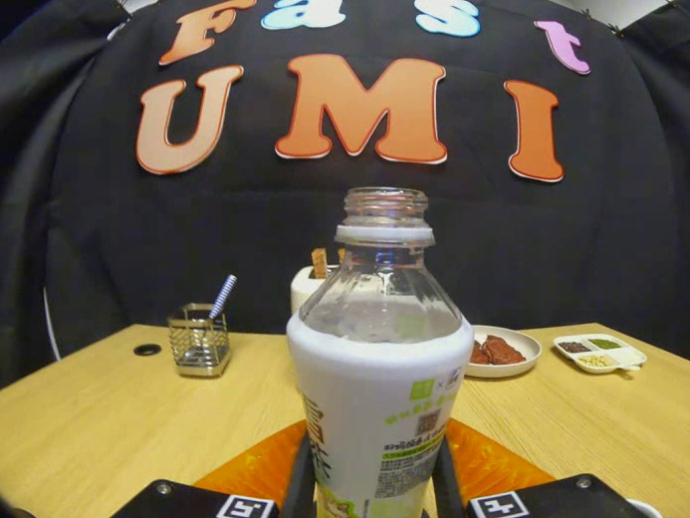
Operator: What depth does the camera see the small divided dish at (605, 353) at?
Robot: 40 centimeters
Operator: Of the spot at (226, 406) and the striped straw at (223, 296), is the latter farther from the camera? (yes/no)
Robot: Yes
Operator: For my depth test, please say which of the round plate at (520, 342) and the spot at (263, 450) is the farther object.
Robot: The round plate at (520, 342)
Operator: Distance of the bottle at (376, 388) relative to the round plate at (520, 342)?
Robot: 52 centimeters
